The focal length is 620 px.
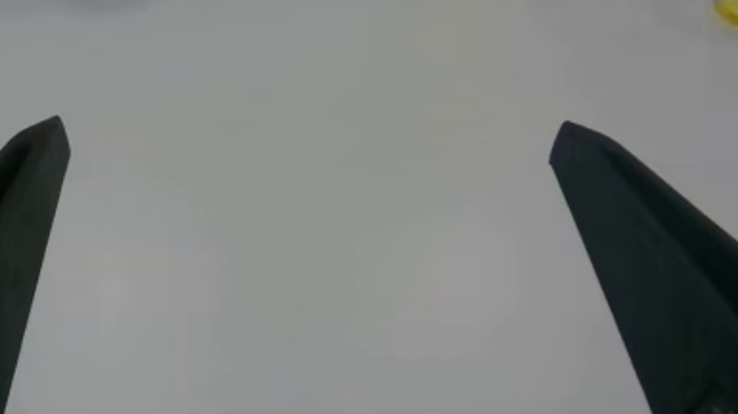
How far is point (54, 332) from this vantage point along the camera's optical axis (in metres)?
0.24

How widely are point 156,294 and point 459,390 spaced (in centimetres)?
13.0

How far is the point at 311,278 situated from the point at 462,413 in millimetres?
81

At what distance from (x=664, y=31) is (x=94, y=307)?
41.0 centimetres

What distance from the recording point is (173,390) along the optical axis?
0.23 metres

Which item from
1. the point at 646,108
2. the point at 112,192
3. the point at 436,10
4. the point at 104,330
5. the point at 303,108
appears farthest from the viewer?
the point at 436,10

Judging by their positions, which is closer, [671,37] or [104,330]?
[104,330]

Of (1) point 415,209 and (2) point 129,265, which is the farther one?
(1) point 415,209

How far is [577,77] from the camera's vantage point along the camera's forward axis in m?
0.41

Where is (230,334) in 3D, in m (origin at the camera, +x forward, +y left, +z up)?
(0.253, 0.057, -0.052)

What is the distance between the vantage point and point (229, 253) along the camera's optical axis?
28.0cm

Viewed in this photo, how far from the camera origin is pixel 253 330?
0.26m

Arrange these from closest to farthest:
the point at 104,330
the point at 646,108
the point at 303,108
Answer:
1. the point at 104,330
2. the point at 303,108
3. the point at 646,108

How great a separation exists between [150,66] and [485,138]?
20.6 centimetres

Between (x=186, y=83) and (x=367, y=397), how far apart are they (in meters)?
0.22

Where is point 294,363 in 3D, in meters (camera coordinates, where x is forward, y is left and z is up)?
(0.249, 0.030, -0.062)

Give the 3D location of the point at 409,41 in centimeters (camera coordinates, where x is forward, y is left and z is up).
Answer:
(41.7, -2.6, 11.1)

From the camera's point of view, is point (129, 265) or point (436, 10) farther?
point (436, 10)

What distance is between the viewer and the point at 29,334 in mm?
239

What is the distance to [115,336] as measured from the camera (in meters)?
0.24

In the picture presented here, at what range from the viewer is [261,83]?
369mm

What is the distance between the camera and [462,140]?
13.88 inches

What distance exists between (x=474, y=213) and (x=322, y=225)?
75mm
